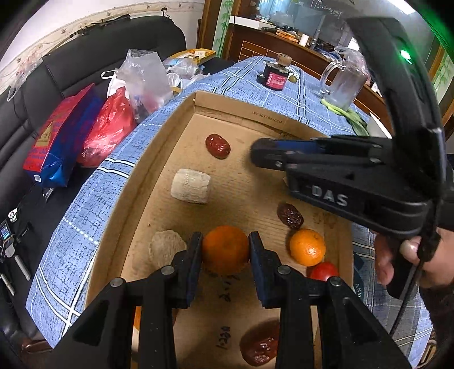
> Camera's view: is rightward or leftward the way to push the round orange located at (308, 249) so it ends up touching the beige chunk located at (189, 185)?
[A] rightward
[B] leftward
[B]
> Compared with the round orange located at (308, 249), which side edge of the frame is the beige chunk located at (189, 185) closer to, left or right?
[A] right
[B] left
[B]
